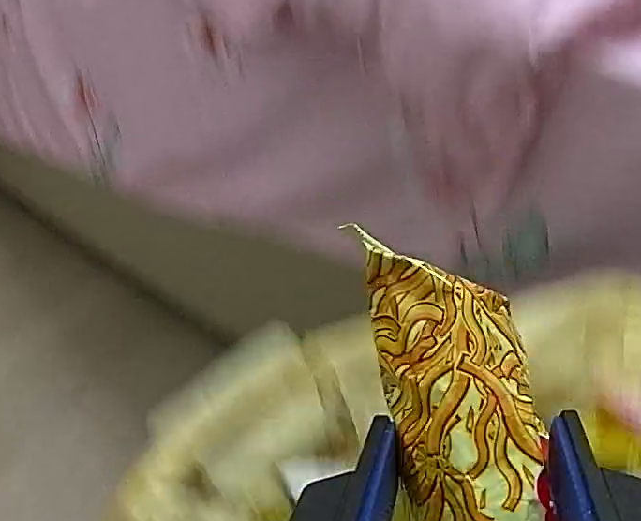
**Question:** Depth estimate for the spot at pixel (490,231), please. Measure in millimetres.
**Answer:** It's roughly 503 mm from the lens.

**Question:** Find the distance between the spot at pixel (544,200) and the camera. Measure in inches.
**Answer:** 18.1 in.

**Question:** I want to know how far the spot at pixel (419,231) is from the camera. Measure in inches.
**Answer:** I'd estimate 21.6 in.

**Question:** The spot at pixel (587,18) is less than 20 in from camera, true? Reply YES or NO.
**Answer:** YES

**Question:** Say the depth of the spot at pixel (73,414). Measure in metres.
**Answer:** The depth is 0.769 m.

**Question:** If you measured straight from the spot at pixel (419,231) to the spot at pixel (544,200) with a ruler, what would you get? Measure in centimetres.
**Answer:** Around 13.2 cm.

